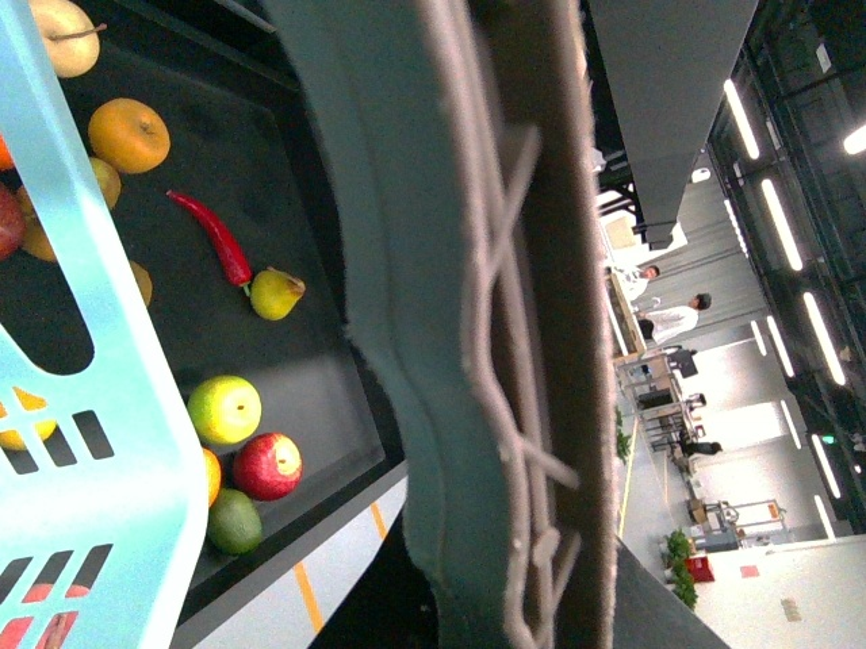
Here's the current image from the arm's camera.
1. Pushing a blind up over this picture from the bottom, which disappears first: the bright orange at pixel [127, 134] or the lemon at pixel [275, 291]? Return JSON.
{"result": "the lemon"}
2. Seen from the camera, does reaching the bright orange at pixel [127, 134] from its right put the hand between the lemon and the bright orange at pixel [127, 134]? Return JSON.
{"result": "yes"}
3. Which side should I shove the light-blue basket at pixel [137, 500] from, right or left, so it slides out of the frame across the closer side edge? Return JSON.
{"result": "right"}
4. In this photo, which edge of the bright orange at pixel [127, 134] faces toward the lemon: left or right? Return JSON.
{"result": "right"}
